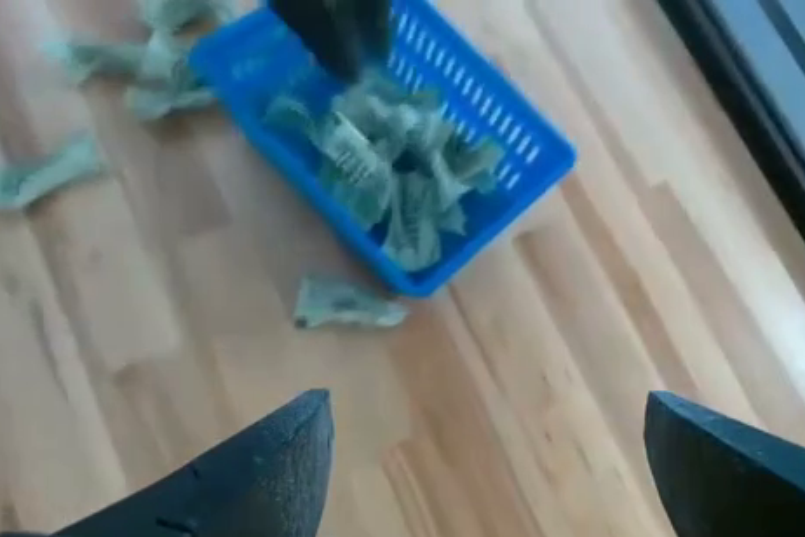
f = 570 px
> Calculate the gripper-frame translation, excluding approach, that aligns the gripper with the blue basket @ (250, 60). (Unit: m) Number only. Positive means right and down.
(-0.103, -0.076)
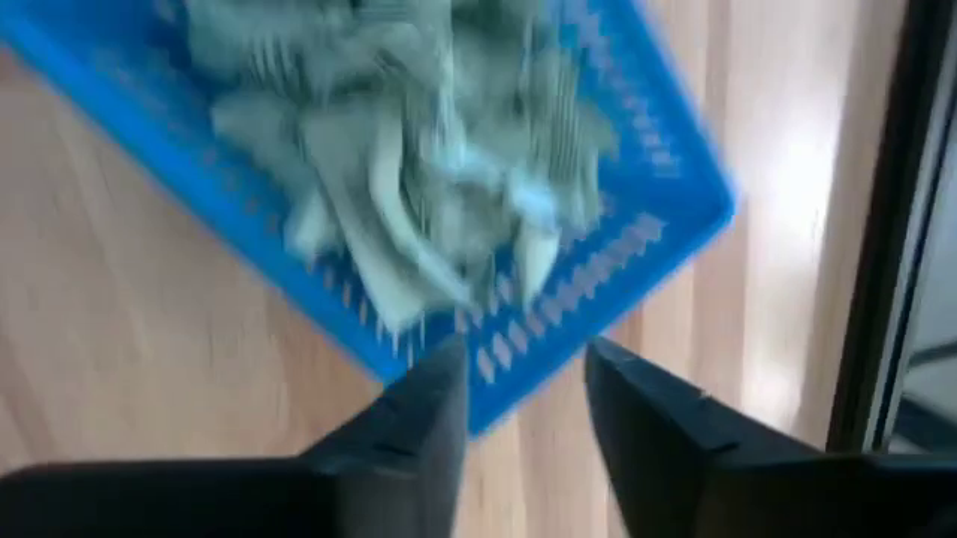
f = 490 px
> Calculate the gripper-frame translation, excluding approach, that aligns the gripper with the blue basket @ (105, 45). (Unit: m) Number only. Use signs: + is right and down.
(-0.099, -0.065)
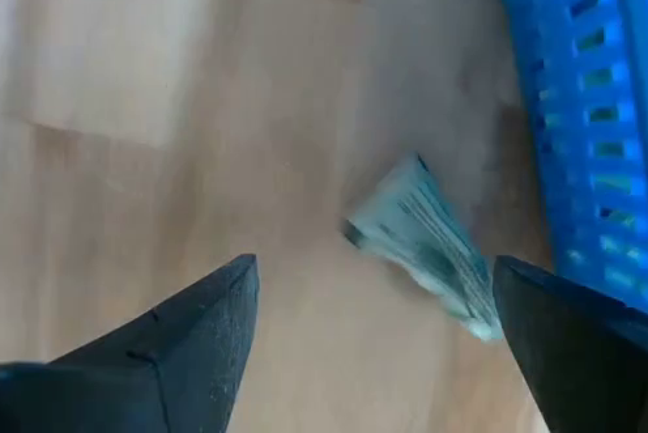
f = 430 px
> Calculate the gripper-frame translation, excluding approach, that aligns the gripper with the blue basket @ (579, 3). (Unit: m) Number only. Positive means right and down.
(0.036, -0.063)
